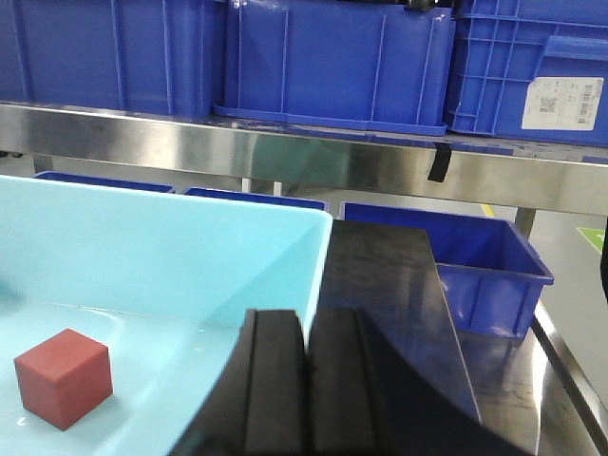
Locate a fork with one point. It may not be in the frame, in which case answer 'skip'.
skip
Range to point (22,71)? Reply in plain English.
Its depth is about 61.8 centimetres.
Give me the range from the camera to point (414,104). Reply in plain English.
Maybe 68.9 centimetres.
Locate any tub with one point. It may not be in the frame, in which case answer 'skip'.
(191,257)
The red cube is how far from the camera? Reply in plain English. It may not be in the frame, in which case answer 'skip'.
It's roughly 24.9 centimetres from the lens.
